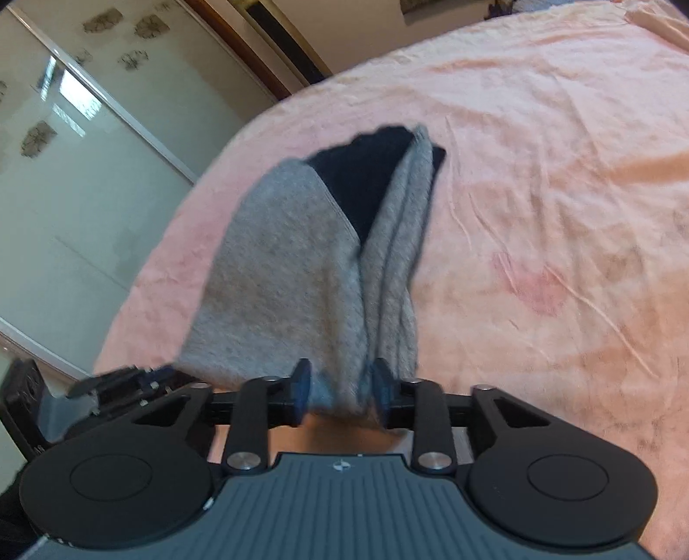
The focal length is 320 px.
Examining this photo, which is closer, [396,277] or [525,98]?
[396,277]

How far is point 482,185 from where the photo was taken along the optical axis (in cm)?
21.5

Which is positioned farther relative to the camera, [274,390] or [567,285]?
[567,285]

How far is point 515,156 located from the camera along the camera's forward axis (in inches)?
8.27

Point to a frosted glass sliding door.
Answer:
[61, 194]

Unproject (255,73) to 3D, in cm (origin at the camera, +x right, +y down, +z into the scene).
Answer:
(-43.5, -102.2, 132.7)

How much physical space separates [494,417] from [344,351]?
96 millimetres

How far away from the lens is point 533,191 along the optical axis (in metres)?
0.184

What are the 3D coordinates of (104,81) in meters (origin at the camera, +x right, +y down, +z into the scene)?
(-0.818, -0.691, 0.722)

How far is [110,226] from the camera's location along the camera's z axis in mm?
762

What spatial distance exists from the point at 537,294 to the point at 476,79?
297mm

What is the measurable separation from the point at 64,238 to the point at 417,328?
0.943 m

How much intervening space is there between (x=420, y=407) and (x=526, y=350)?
90 mm

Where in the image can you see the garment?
(292, 267)

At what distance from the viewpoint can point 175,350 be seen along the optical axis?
33.4 cm

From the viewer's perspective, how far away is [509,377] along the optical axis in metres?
0.134

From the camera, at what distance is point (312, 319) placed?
0.196 metres

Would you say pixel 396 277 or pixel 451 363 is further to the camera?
pixel 396 277

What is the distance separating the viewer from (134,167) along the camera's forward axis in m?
0.828
